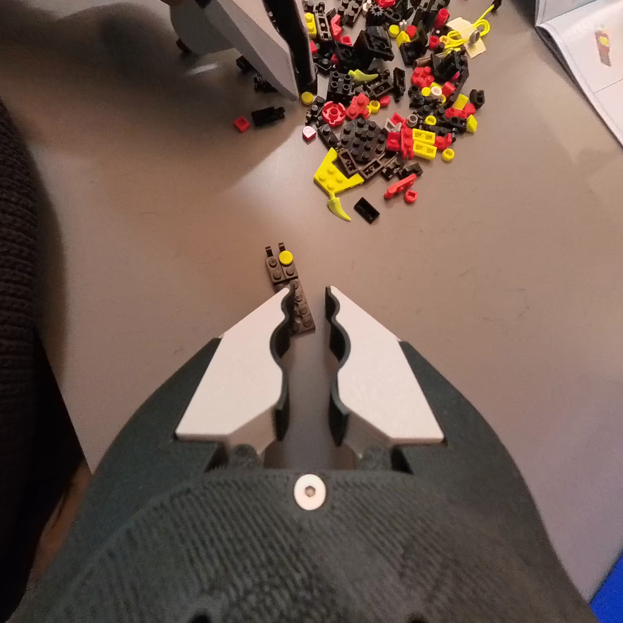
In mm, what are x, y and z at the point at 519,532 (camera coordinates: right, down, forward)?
(38, 41, 48)

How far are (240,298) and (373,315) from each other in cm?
8.2

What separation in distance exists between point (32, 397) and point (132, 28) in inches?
9.49

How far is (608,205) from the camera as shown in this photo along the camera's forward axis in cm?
19.0

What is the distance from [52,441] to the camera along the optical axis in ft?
0.469

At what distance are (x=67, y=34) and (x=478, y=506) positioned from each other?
0.317m

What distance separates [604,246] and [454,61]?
0.552 ft

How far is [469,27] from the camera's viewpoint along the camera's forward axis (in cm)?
19.9

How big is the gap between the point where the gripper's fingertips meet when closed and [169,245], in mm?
90

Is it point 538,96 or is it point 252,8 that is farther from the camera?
point 538,96

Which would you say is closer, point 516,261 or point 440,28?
point 516,261

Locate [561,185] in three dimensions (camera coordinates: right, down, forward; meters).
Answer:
(0.181, -0.092, 0.190)

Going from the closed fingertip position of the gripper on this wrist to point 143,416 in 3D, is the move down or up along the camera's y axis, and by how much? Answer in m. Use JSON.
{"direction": "down", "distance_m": 0.042}

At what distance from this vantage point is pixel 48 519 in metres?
0.151

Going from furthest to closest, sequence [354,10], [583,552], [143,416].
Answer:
[354,10] → [583,552] → [143,416]

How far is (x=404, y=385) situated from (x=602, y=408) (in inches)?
7.29

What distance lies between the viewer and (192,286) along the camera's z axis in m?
0.155

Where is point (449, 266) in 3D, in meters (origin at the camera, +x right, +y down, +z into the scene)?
(0.091, -0.029, 0.173)

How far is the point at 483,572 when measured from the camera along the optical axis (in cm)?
4.1

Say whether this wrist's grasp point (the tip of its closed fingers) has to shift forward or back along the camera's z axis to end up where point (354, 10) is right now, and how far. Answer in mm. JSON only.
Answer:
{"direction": "forward", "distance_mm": 39}

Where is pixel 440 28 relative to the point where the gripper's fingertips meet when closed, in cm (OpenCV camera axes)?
(9.8, -20.1, 4.6)

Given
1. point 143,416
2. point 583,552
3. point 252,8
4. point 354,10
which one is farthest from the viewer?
point 354,10

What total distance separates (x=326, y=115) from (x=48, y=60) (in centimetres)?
18.2

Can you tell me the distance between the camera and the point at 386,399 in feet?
0.238

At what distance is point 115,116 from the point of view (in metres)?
0.167

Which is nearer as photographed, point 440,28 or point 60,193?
point 60,193

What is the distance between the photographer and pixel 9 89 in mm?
162
